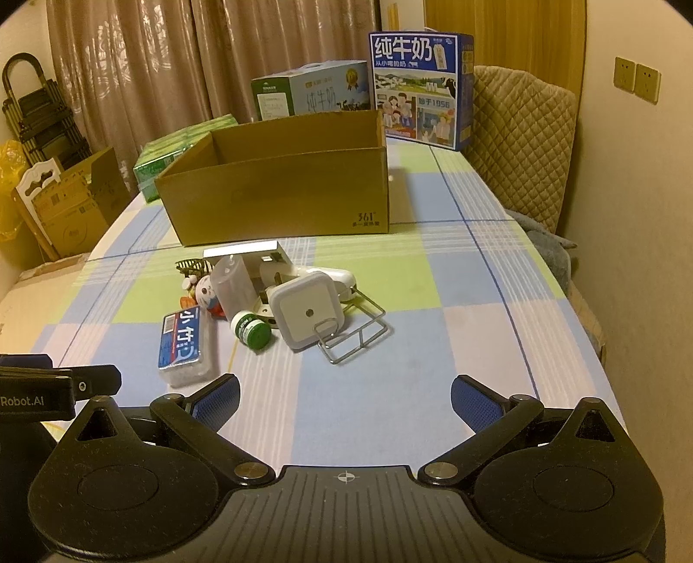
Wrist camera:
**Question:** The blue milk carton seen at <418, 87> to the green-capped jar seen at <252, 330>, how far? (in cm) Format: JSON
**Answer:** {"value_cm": 62.8}

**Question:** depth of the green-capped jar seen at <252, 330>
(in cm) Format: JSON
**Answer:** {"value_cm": 30.8}

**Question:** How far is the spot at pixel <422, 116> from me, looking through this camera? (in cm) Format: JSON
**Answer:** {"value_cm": 64.0}

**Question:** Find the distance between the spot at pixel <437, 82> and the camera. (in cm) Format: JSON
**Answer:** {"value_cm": 55.7}

